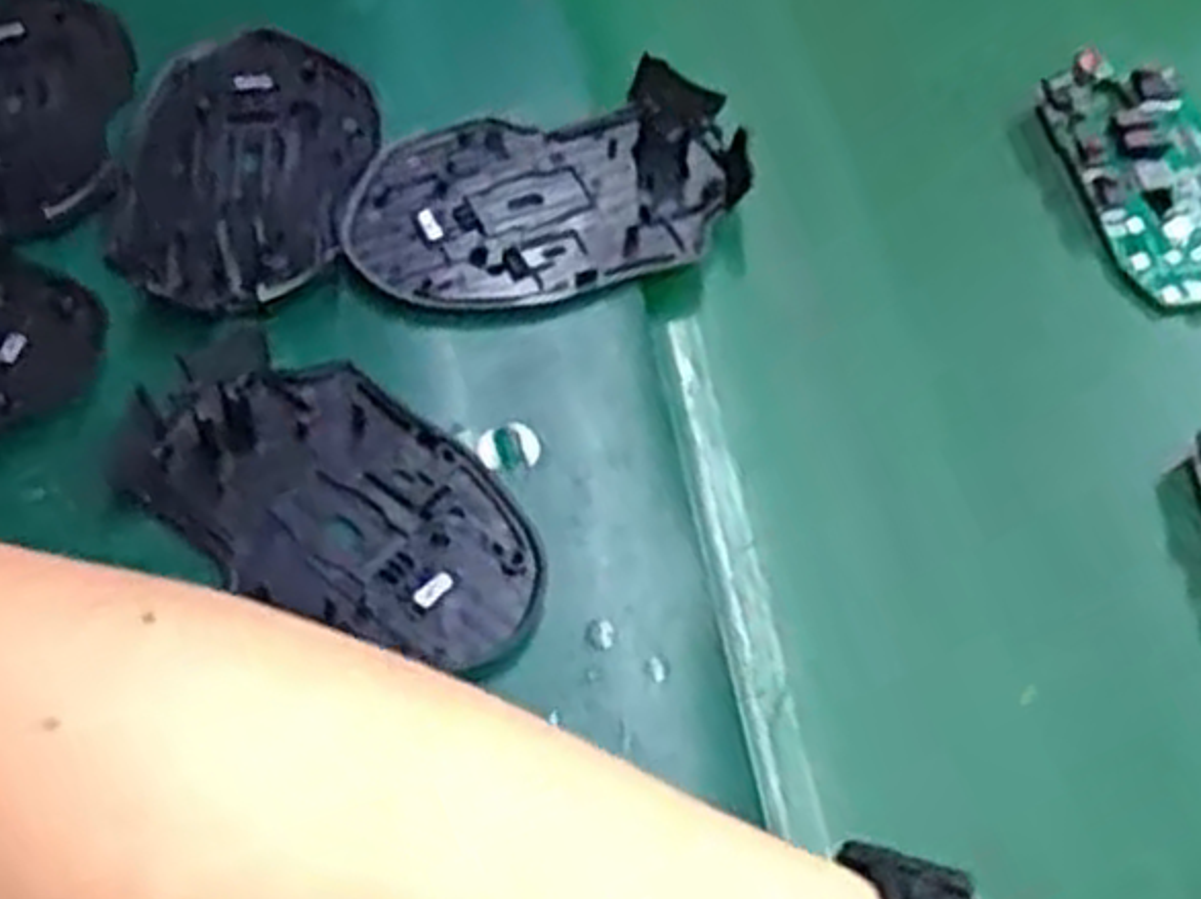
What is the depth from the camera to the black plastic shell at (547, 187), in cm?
43.4
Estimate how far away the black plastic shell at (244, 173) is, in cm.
45.1
